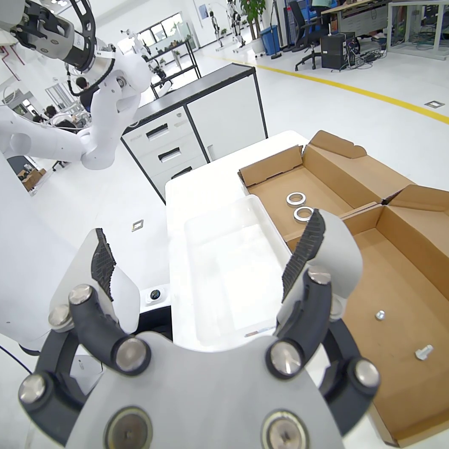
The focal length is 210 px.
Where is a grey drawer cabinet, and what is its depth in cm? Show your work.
Position in the image: (186, 136)
Endpoints: (137, 163), (258, 88)
Size in pixels = √((258 - 137)² + (163 - 88)²) = 142 px
True size ≈ 74.0 cm
Distance from the camera = focal length · true size / size in pixels = 210 · 74.0 / 142 = 109.4 cm
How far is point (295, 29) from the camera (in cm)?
397.7
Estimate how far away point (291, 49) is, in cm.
436.1
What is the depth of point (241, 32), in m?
5.27
